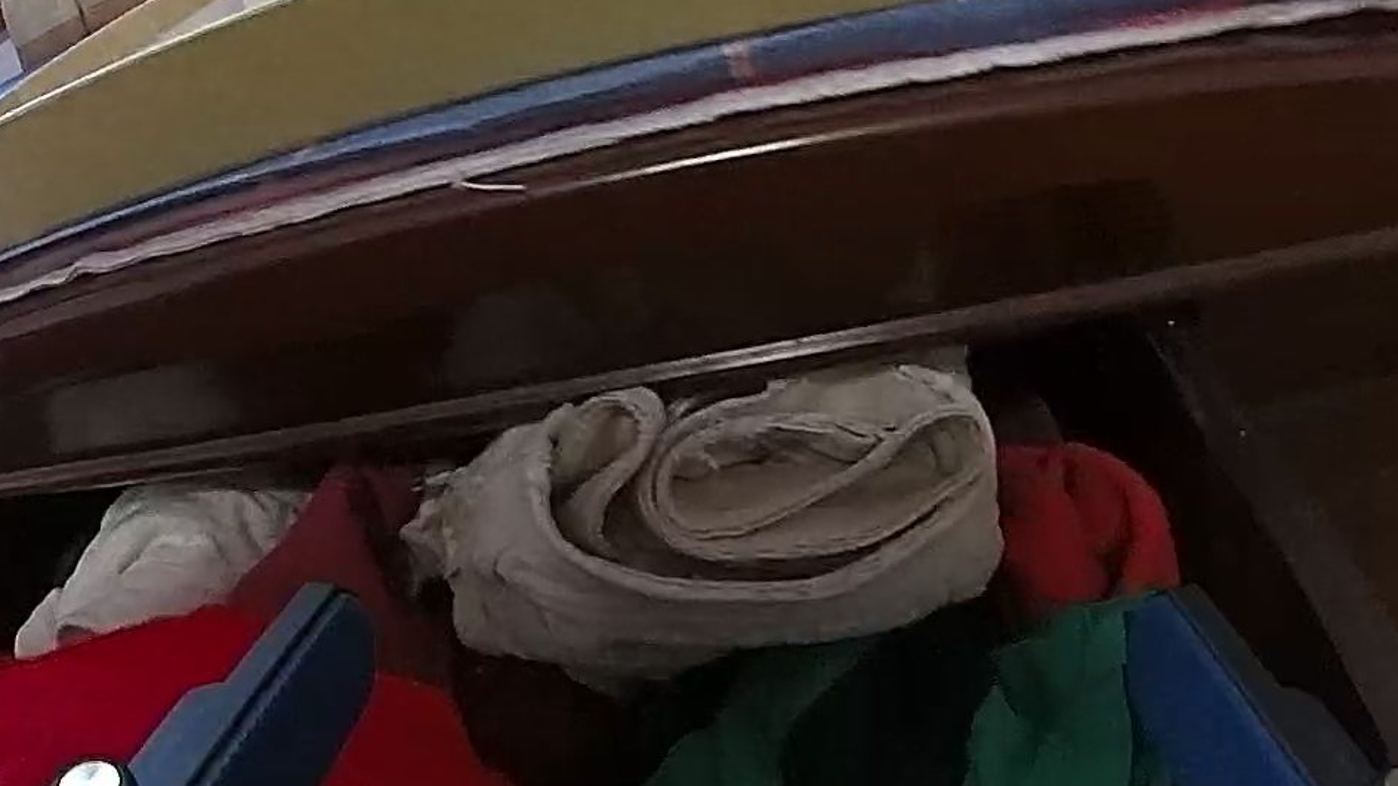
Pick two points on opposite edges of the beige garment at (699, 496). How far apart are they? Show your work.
Physical size ≈ 4.6 cm
Opposite edges: (682, 408), (731, 650)
Size in pixels = √((731 − 682)² + (650 − 408)²) = 247 px
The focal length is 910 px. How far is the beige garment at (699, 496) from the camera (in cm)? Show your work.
Distance = focal length × physical size / size in pixels = 910 × 4.6 / 247 = 16.9 cm
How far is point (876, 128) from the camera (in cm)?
14.0
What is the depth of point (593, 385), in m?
0.174
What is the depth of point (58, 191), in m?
0.161
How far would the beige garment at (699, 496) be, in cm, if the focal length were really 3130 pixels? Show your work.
Distance = focal length × physical size / size in pixels = 3130 × 4.6 / 247 = 58.3 cm
